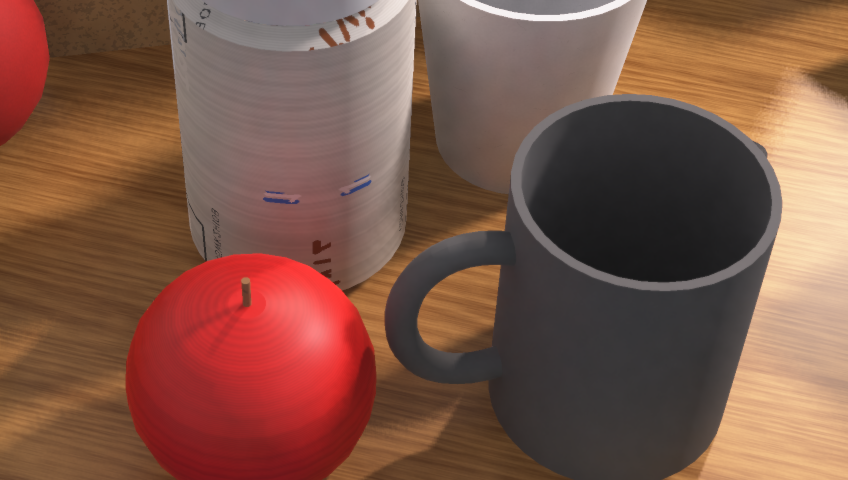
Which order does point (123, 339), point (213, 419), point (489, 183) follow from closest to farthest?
1. point (213, 419)
2. point (123, 339)
3. point (489, 183)

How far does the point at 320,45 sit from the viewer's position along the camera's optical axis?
0.47m

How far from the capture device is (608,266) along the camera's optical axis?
21.59 inches

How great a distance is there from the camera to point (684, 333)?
458 millimetres

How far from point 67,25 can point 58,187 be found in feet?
0.24

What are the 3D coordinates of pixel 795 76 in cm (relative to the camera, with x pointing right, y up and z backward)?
(14.6, 6.4, -64.5)

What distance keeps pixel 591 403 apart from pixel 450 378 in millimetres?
48

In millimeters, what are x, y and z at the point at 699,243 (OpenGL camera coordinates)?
(88, -1, -523)

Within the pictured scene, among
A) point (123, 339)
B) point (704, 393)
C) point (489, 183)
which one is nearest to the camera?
point (704, 393)

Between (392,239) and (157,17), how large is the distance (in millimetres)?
146

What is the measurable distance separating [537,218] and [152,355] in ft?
0.42

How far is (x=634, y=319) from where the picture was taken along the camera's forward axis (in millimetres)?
452

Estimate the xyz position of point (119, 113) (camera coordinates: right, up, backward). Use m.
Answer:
(-0.115, 0.048, -0.616)

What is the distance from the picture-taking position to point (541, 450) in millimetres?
512

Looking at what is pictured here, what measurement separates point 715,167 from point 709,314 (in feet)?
0.20

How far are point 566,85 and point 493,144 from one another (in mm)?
40

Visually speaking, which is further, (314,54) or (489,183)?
(489,183)

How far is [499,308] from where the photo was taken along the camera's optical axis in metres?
0.50

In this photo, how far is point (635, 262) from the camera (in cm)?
54.5

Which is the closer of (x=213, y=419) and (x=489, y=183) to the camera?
(x=213, y=419)

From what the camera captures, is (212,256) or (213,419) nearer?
(213,419)

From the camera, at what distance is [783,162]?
24.10 inches

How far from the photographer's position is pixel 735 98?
63.5 centimetres
